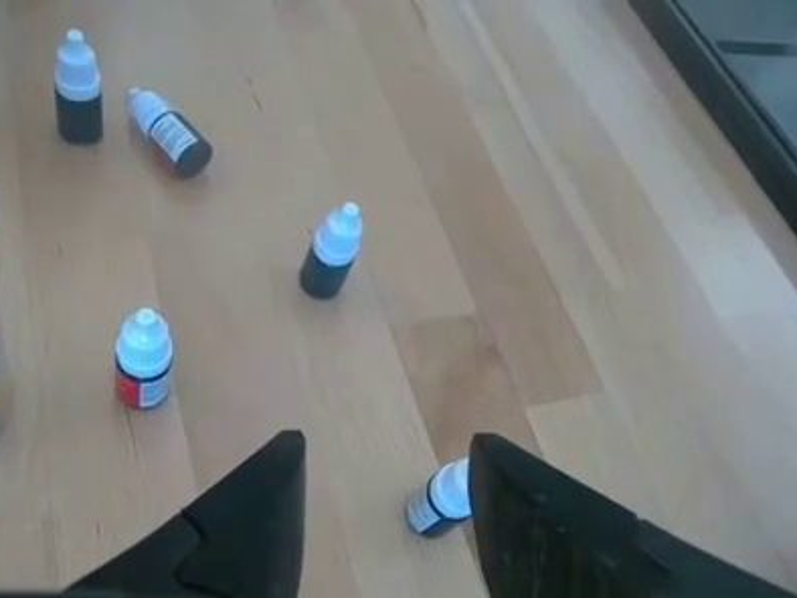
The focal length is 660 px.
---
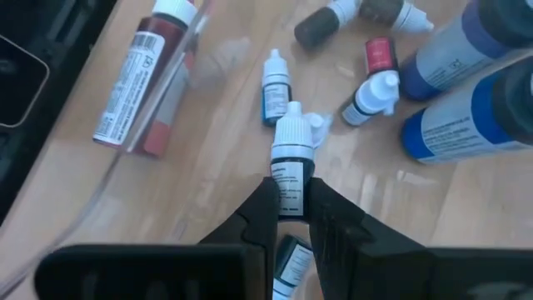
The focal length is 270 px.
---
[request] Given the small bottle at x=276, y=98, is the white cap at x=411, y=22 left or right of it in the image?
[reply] right
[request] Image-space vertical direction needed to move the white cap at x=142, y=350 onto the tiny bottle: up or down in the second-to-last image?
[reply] up
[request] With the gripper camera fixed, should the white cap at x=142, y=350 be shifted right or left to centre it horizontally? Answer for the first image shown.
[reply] right
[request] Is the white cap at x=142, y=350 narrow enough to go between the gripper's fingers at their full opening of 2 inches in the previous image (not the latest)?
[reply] yes
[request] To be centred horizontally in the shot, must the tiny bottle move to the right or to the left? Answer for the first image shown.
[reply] right
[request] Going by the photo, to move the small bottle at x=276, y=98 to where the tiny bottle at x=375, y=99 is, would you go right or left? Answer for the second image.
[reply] right
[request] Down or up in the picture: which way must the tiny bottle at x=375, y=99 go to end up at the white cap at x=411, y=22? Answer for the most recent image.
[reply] up
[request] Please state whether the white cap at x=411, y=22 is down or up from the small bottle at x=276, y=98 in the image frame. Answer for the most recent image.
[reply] up
